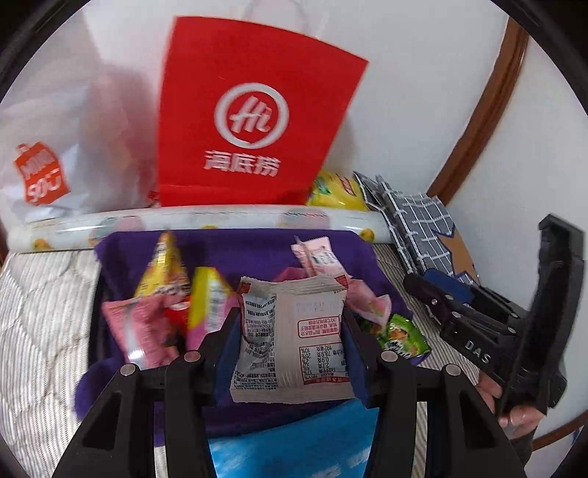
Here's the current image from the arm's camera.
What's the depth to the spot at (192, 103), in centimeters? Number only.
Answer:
19.0
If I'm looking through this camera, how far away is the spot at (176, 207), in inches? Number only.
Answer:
9.5
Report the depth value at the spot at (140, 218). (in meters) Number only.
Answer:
0.214
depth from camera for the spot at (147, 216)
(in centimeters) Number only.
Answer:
21.9
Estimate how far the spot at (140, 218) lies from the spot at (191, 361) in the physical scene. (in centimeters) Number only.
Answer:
21.3
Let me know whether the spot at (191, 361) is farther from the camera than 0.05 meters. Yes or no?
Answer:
Yes.
